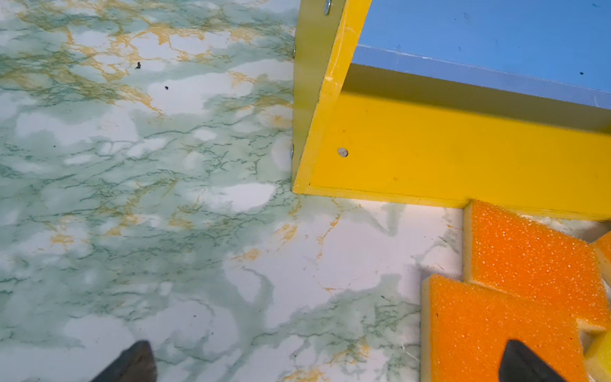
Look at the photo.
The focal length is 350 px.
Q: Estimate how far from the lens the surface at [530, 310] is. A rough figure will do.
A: approximately 26 centimetres
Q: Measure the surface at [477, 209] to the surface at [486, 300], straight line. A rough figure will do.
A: approximately 7 centimetres
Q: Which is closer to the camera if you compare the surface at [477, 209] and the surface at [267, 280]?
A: the surface at [267, 280]
